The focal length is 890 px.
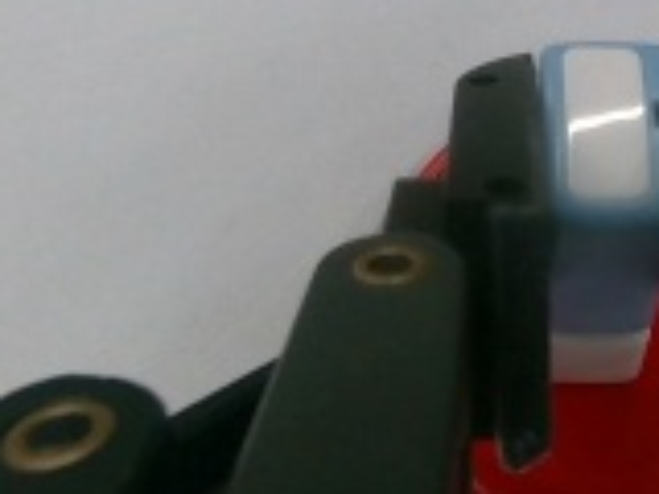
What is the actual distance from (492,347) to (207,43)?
0.380ft

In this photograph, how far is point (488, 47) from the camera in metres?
0.169

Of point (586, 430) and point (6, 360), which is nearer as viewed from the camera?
point (586, 430)

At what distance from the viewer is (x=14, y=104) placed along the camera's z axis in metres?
0.186

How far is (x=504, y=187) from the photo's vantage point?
0.285ft

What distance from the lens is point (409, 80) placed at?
0.556 ft

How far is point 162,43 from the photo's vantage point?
186 millimetres

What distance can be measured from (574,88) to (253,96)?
8.6 cm

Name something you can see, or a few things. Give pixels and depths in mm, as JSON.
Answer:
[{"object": "blue-and-white stamp", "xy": [603, 170], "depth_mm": 95}]

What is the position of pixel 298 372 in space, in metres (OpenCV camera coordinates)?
(-0.002, 0.009, 0.068)

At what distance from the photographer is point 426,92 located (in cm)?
16.7

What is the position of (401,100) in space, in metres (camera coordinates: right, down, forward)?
(0.014, -0.027, 0.168)

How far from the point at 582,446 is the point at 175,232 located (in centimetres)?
8.2

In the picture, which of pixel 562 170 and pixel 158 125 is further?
pixel 158 125

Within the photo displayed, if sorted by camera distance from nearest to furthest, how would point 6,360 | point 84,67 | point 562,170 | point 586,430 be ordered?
point 562,170
point 586,430
point 6,360
point 84,67

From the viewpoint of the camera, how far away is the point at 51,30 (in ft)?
0.634

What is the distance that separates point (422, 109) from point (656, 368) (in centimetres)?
7.1

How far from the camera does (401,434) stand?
0.061 metres
